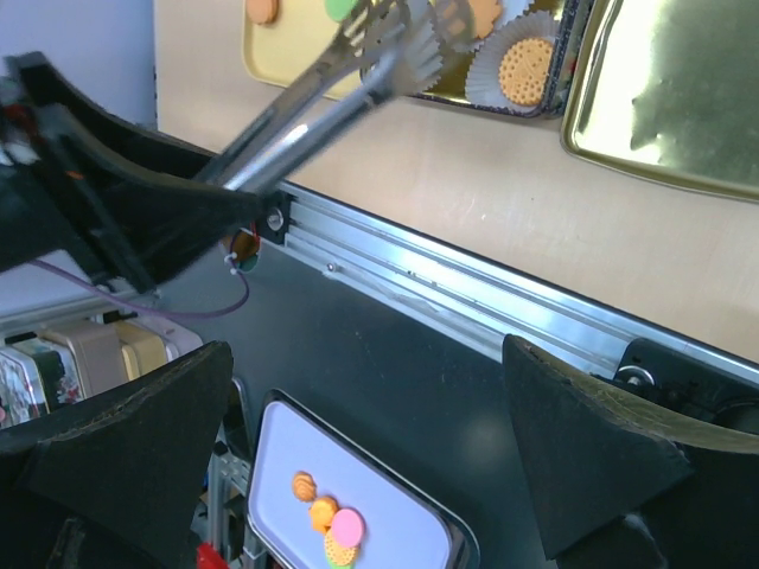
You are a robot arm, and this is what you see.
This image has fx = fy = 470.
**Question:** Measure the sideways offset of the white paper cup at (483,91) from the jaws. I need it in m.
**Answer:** 0.089 metres right

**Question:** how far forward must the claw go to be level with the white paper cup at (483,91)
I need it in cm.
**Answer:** about 28.2 centimetres

